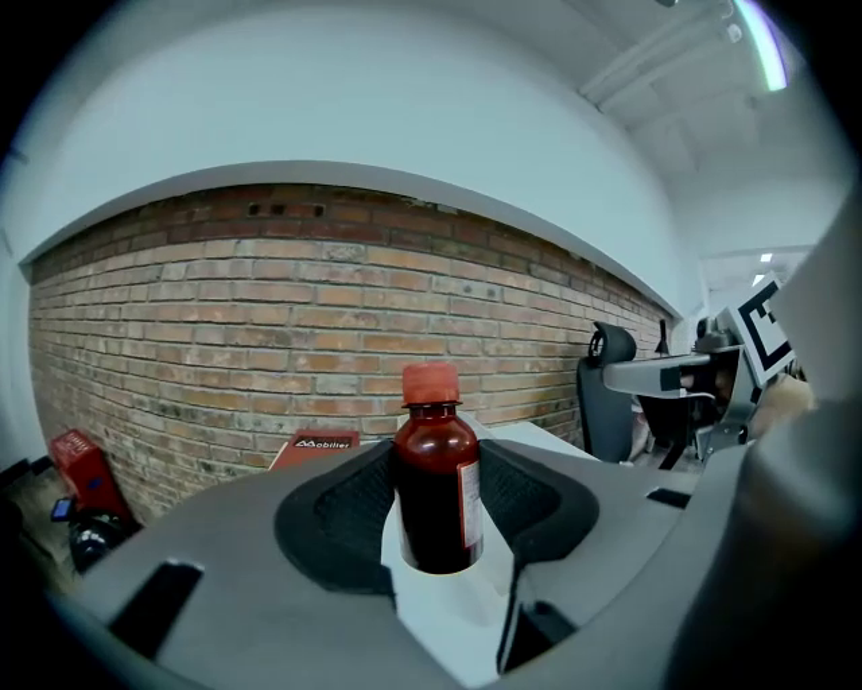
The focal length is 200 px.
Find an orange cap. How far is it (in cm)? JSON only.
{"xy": [428, 382], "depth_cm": 9.4}
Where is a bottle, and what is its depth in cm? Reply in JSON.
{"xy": [435, 465], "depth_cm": 8.3}
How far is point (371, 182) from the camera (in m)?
0.41
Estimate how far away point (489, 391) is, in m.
0.63
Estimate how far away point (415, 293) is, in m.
0.54
